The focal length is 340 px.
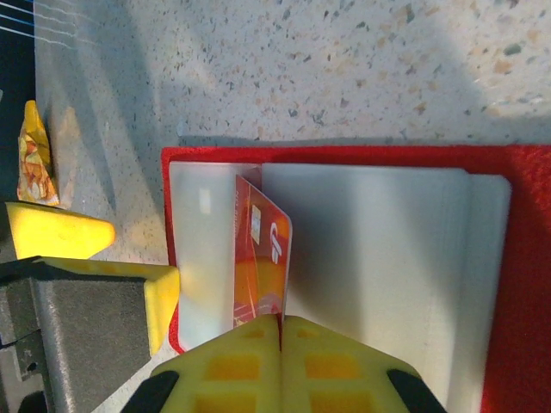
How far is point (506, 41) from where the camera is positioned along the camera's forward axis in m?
0.07

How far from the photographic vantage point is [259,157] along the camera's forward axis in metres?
0.13

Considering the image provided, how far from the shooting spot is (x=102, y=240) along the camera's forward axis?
23.1 centimetres

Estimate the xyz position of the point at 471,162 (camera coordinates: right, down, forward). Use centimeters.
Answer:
(4.4, -1.1, 7.5)

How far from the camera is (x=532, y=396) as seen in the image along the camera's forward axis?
6.8 centimetres

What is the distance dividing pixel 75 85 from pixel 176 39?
21.6 centimetres

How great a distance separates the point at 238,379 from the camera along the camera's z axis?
72 mm

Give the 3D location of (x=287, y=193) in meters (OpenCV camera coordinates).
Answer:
(0.003, -0.006, 0.114)

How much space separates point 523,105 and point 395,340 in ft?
0.21

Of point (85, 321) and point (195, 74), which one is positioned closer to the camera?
point (85, 321)

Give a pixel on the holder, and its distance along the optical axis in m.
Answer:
[517,258], 0.069 m

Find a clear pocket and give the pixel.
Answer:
(370, 258)

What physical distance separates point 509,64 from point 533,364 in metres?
0.06

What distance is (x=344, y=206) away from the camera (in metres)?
0.10

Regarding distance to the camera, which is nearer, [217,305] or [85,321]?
[85,321]

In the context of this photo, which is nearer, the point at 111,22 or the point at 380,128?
the point at 380,128

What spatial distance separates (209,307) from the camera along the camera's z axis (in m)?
0.15

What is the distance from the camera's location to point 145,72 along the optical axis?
20.6cm

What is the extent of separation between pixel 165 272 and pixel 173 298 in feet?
0.04
